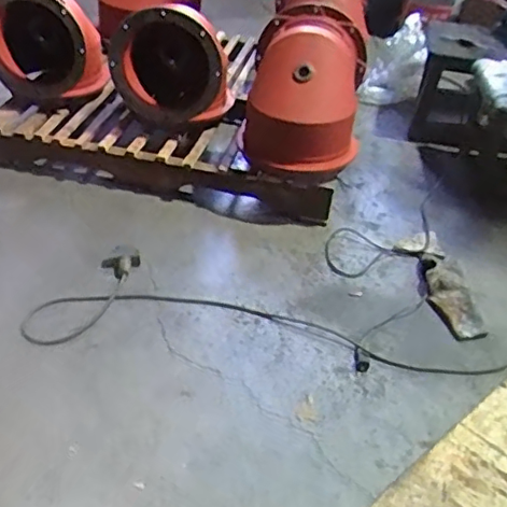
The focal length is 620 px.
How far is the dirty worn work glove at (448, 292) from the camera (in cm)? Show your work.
Endpoints: (428, 254), (468, 341)
Real size ≈ 23.7 cm
Size in pixels = √((468 − 428)² + (341 − 254)²) = 96 px
Depth = focal length × real size / size in pixels = 620 × 23.7 / 96 = 153.1 cm
